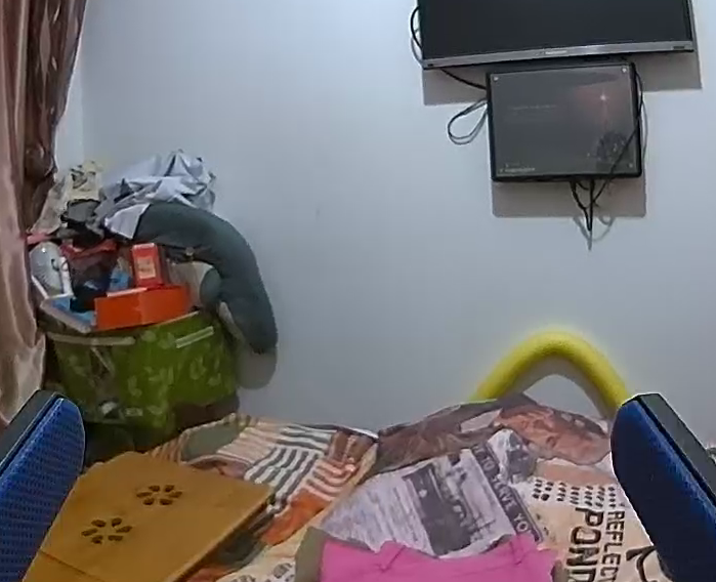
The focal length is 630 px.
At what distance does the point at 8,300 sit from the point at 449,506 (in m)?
1.488

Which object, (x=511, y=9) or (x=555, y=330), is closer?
(x=511, y=9)

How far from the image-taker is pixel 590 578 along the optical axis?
67.7 centimetres

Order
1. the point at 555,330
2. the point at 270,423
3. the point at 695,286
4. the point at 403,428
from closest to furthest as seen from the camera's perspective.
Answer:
the point at 403,428
the point at 270,423
the point at 695,286
the point at 555,330

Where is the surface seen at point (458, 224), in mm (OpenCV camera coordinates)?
(277, -180, 1730)

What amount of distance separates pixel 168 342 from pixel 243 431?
1.720ft

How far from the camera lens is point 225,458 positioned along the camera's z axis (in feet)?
3.890

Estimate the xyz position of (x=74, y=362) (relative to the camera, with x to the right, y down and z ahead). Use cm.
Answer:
(-84.0, 22.7, 175.1)

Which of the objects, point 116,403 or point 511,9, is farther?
point 116,403

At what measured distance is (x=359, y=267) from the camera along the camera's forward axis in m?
1.868

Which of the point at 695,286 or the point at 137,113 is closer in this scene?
the point at 695,286

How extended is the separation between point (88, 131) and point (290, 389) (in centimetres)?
123.4

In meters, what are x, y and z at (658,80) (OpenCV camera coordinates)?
(0.781, -0.525, 1.441)

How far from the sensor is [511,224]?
5.484 feet

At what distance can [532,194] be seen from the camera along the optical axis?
5.365 feet

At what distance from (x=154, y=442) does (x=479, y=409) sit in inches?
42.31

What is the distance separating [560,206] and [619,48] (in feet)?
1.455

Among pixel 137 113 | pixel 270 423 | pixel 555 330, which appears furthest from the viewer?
pixel 137 113

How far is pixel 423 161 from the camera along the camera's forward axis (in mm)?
1736

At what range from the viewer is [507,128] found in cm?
155.5

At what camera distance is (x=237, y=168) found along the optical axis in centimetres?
197.0

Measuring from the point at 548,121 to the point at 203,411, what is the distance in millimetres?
1295

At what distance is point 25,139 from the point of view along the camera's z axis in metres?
1.936
